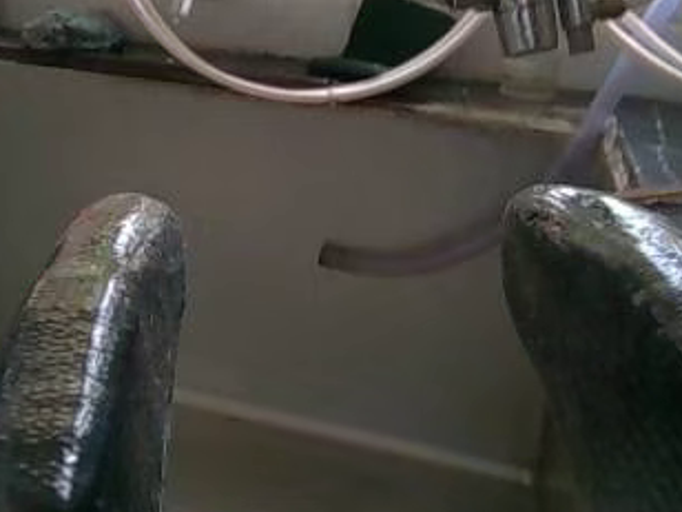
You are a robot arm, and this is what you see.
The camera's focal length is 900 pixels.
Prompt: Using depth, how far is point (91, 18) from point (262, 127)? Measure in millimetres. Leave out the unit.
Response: 140

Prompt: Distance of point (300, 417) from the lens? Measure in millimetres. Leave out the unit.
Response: 574

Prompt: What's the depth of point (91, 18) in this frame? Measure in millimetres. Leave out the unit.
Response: 548

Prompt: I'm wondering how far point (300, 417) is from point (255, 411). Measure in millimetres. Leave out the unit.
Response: 29

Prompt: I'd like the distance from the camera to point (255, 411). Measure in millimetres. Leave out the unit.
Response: 579

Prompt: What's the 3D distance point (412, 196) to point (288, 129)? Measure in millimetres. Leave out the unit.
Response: 81

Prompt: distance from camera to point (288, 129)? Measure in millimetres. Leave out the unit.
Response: 515

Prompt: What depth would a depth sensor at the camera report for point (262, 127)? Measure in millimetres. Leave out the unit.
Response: 518

